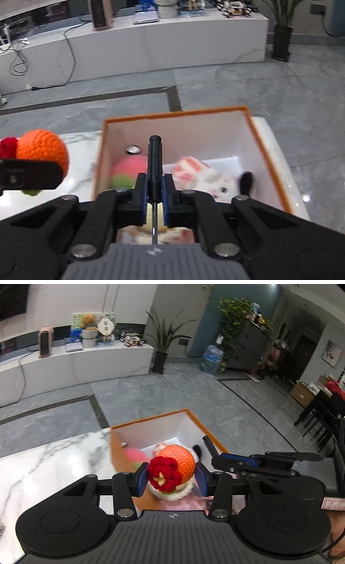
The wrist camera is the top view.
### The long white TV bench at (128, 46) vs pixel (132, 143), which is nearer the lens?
pixel (132, 143)

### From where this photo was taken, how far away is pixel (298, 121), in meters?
around 1.079 m

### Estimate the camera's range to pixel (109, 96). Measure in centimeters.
around 130.0 cm

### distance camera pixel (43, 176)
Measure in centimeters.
around 13.2 cm

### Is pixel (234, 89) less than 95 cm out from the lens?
no

